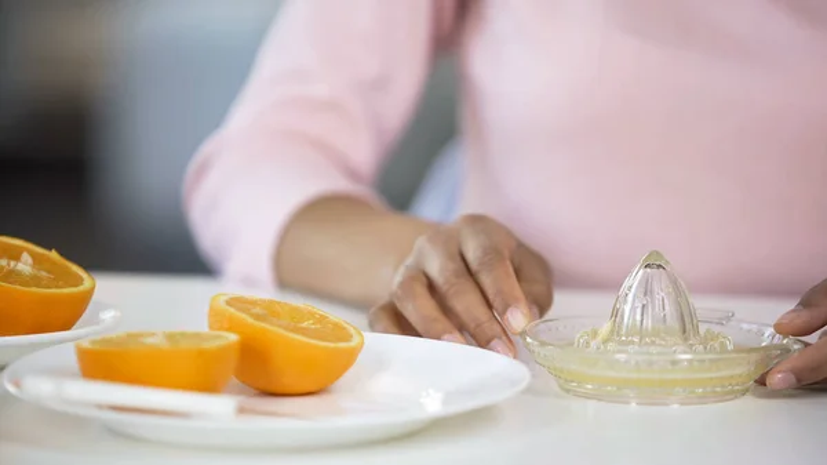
From end to end, how long is the juicer bowl at (656, 366), in centimetres? A rough figure will do.
=> ~13 centimetres
What length does the juicer ridged cone at (654, 315) have, in centimetres? A rough figure will do.
=> ~8 centimetres
So which is further, the juicer ridged cone at (654, 315) or the white utensil handle at (130, 395)?
=> the juicer ridged cone
Checking: how far is the orange flesh at (292, 319) from my camera right now, in centimetres? A rough figure will do.
=> ~88 centimetres
Along whichever side is longest, how long is the orange flesh at (292, 319), in centimetres? A rough figure will do.
=> ~6 centimetres
